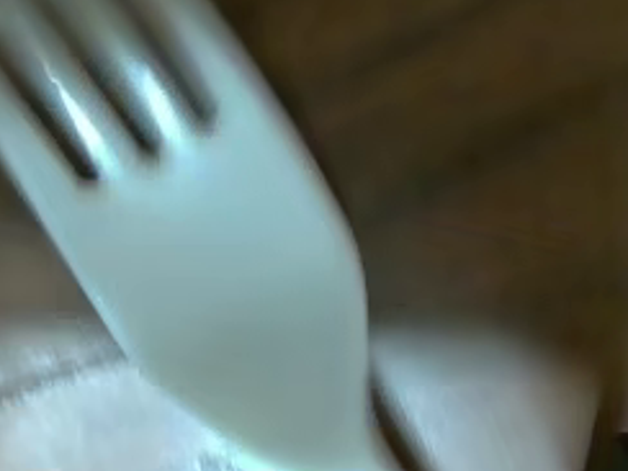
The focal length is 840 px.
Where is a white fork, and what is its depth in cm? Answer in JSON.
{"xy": [73, 34], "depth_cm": 7.9}
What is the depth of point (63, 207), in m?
0.085
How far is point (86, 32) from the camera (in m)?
0.079
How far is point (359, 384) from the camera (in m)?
0.093
